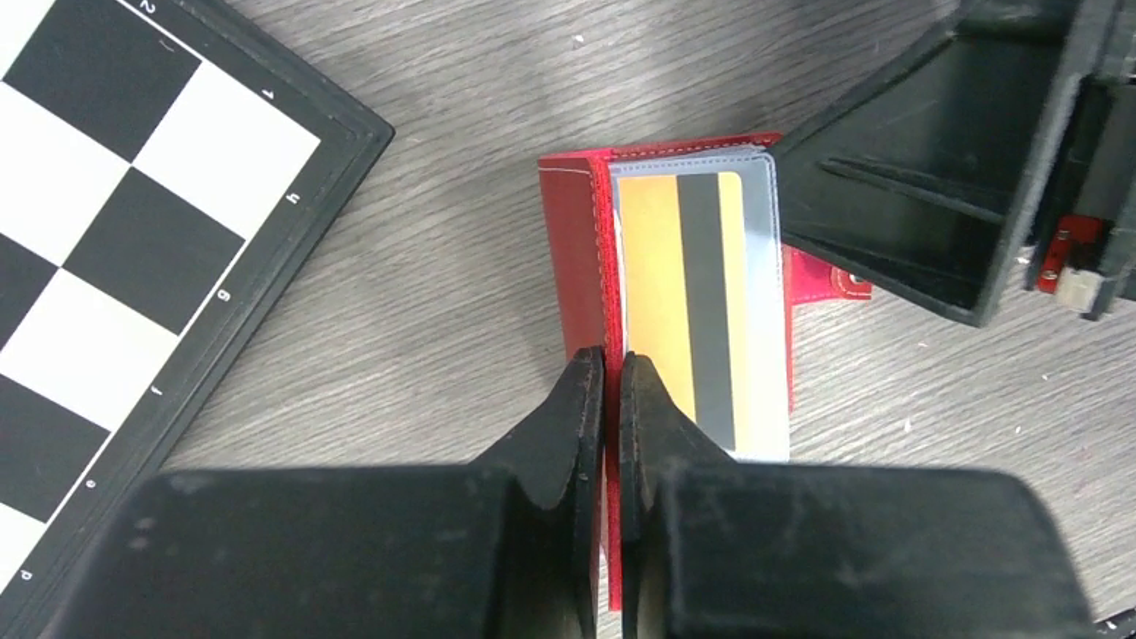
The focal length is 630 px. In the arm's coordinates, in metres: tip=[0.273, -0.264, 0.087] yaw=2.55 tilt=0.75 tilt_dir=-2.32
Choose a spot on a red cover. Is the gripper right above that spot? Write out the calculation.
Red cover: pixel (575, 174)
Where the gripper would land: (578, 314)
Error right in the image: about -0.007 m
Error up in the image: about 0.045 m
Image right, in the arm's axes = (cos(yaw), sin(yaw)) = (cos(2.55), sin(2.55)) = (-0.830, 0.558)
Image up, in the arm's axes = (-sin(yaw), cos(yaw)) = (-0.558, -0.830)
Move = error right * image right + error up * image up = -0.007 * (-0.830, 0.558) + 0.045 * (-0.558, -0.830) = (-0.019, -0.041) m
New position = tip + move = (0.273, -0.264) + (-0.019, -0.041) = (0.254, -0.305) m
Length of the move = sqrt((-0.019)^2 + (-0.041)^2) = 0.045 m
Lined up (within 0.02 m)? 0.045 >= 0.02, so no
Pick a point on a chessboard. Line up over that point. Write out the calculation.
Chessboard: pixel (192, 152)
Where the gripper would land: (578, 314)
Error right in the image: about -0.110 m
Error up in the image: about 0.051 m
Image right, in the arm's axes = (cos(yaw), sin(yaw)) = (cos(2.55), sin(2.55)) = (-0.830, 0.558)
Image up, in the arm's axes = (-sin(yaw), cos(yaw)) = (-0.558, -0.830)
Move = error right * image right + error up * image up = -0.110 * (-0.830, 0.558) + 0.051 * (-0.558, -0.830) = (0.063, -0.104) m
New position = tip + move = (0.273, -0.264) + (0.063, -0.104) = (0.336, -0.368) m
Length of the move = sqrt(0.063^2 + (-0.104)^2) = 0.122 m
Lined up to begin with (within 0.02 m)? 0.122 >= 0.02, so no
